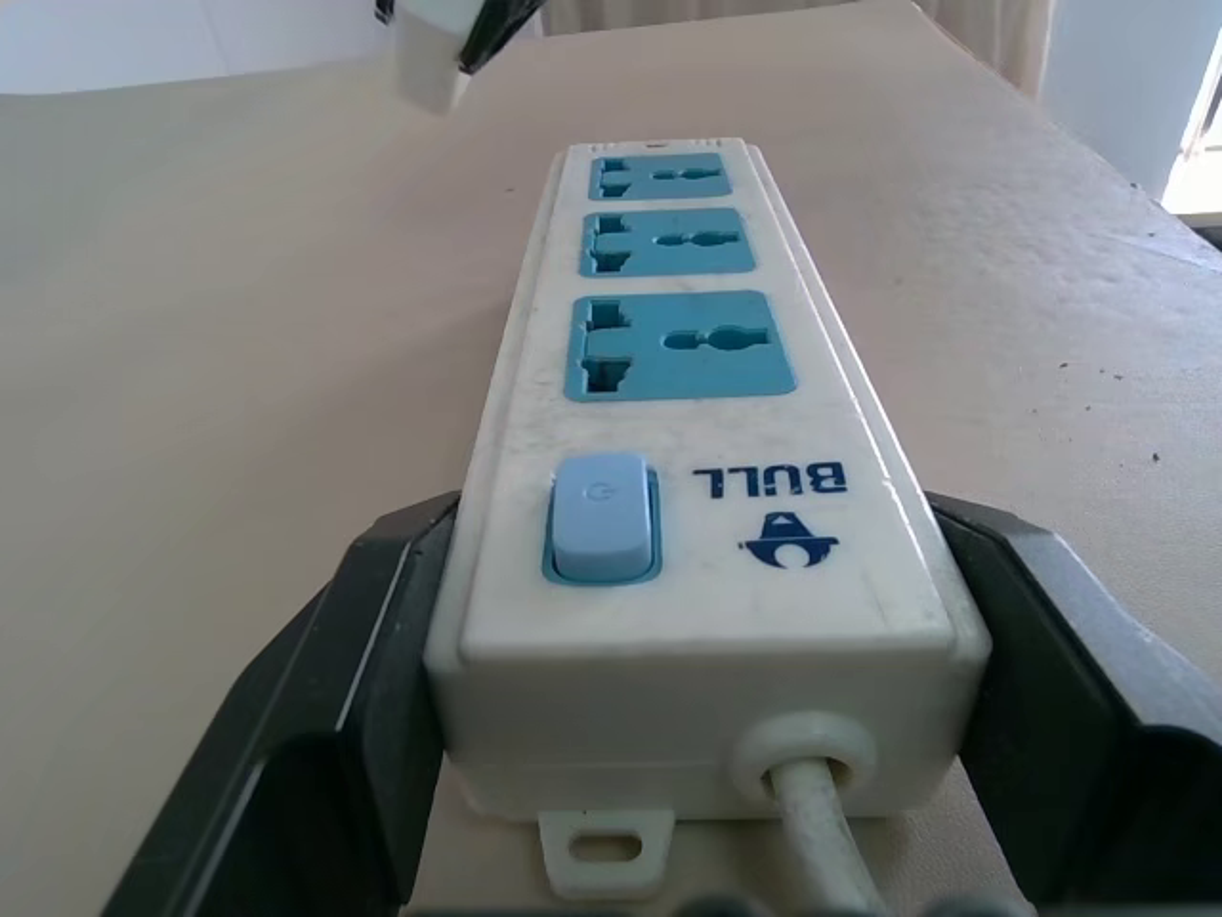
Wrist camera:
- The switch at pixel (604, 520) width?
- around 1.1 cm
